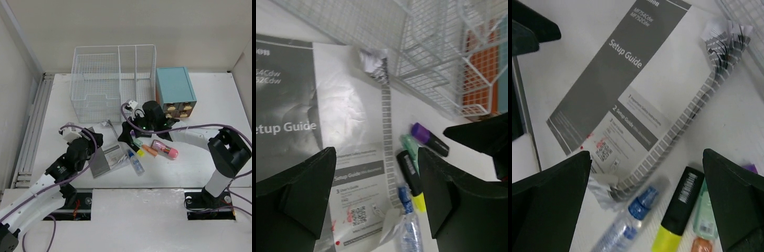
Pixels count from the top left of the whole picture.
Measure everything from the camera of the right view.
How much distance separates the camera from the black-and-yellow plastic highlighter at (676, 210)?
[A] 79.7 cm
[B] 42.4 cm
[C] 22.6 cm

C

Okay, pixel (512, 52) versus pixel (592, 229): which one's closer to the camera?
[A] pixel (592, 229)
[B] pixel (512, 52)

B

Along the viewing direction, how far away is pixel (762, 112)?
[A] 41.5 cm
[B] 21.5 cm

B

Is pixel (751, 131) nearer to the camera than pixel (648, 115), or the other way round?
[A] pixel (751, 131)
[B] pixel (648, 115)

A

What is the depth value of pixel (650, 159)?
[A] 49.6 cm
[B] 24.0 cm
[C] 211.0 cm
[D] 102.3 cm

B

